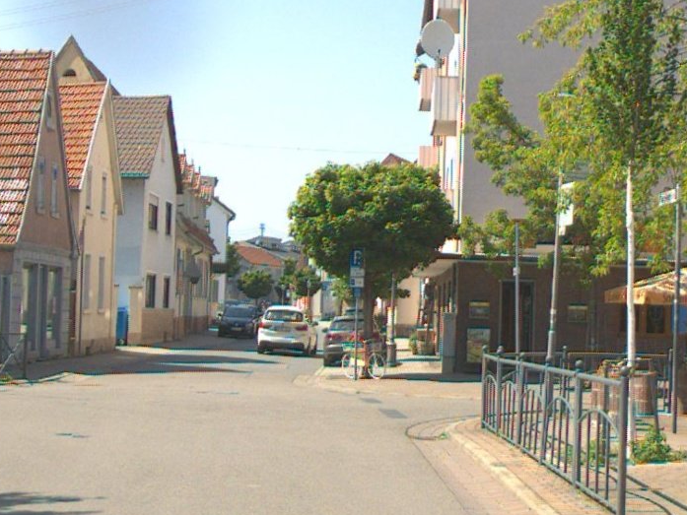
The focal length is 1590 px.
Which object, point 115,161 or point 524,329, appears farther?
point 115,161

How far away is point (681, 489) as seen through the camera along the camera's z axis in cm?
1274

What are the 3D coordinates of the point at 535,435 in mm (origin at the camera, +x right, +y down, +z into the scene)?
(1937, 1717, 15968)

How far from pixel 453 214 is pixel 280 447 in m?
24.4

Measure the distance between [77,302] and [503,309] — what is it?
39.4ft

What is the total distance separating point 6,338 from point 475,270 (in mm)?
11820

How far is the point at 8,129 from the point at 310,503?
2942 cm

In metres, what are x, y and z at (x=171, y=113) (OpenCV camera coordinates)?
(-6.78, -5.37, 62.82)

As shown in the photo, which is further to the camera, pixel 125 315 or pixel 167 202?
pixel 167 202

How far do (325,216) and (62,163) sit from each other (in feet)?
28.5

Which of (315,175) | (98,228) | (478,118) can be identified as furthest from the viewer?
(98,228)

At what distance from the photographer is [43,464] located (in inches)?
635

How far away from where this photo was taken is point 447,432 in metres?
21.0

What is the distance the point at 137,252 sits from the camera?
57855 millimetres

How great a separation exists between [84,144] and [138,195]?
11559 millimetres

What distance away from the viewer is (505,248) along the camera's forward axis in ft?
119

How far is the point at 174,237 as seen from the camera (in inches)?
2617

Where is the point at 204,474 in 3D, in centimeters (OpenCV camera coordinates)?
(-129, 192, 1482)

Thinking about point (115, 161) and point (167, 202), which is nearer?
point (115, 161)

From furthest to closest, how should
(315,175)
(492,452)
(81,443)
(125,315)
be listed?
(125,315) > (315,175) > (81,443) > (492,452)

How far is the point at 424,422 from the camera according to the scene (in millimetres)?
22652

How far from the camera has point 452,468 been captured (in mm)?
15959

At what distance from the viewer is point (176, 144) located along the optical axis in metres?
64.3
